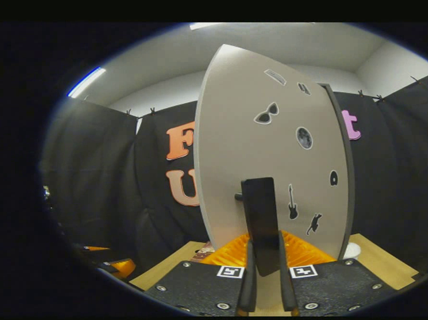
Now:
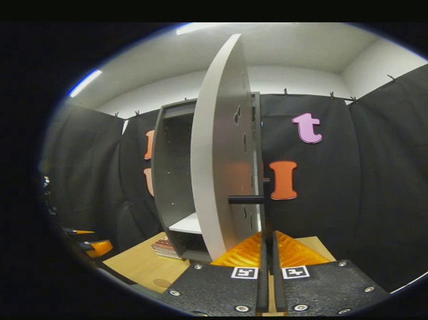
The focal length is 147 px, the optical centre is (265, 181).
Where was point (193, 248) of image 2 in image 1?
hidden
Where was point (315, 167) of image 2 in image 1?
[357, 164]
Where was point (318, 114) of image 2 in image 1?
[354, 111]
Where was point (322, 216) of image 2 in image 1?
[364, 212]
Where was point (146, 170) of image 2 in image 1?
[169, 173]
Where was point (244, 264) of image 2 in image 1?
on the gripper
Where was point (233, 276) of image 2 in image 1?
on the gripper
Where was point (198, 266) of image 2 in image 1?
on the gripper
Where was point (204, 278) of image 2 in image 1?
on the gripper
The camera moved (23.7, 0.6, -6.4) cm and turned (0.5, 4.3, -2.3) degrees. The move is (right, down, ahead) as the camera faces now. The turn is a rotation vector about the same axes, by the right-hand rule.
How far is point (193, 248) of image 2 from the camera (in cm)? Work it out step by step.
In image 1: hidden, so can't triangulate
Depth by eye ~ 61.7 cm
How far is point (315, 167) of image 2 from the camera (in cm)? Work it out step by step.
In image 1: (357, 164)
Lens distortion: too large to triangulate
Depth by eye ~ 96.4 cm
